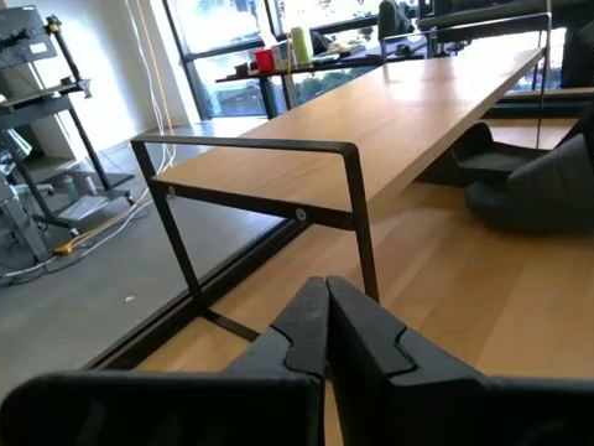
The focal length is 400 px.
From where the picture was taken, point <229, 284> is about 42.4 centimeters away.
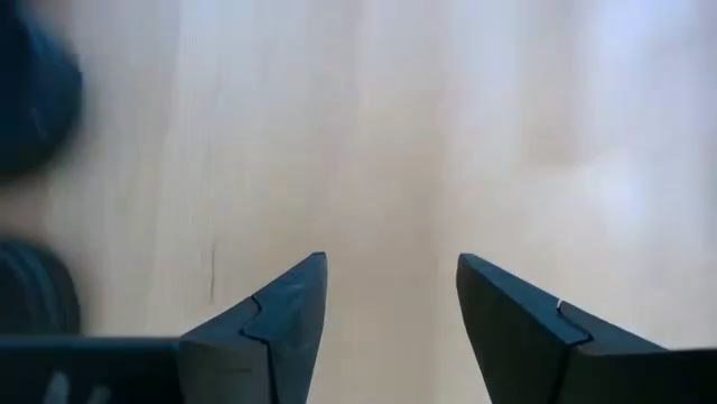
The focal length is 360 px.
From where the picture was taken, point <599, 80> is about 20.3 centimeters away.
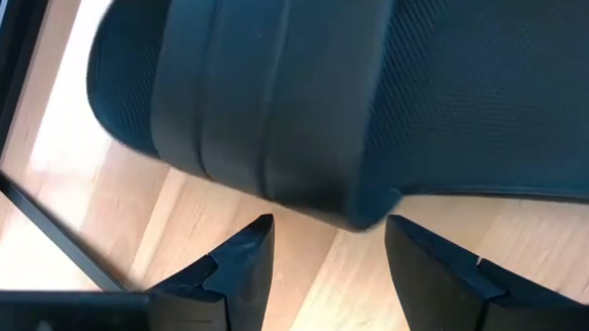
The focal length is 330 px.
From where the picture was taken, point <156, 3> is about 12.9 centimeters away.
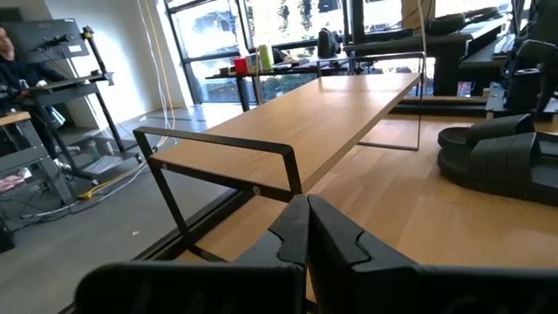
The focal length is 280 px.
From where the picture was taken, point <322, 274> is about 8.0 centimeters away.
